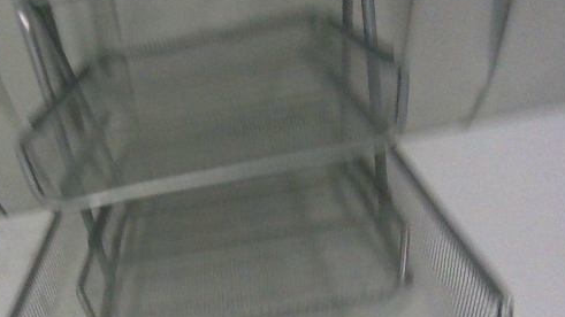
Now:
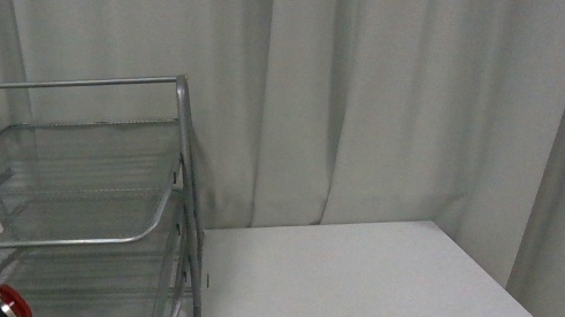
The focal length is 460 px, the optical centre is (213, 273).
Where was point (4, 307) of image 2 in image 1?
moved
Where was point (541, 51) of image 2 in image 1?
out of view
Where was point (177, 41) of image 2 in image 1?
out of view
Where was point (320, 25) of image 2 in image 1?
out of view
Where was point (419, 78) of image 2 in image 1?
out of view
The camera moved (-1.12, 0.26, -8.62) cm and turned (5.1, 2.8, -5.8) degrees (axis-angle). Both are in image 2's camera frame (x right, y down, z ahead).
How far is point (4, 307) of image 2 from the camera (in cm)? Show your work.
Same point in image 1: it moved, so can't triangulate
Estimated depth ~ 34.9 cm
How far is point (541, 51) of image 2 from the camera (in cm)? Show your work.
Same point in image 1: out of view, so can't triangulate
Estimated depth ~ 58.4 cm
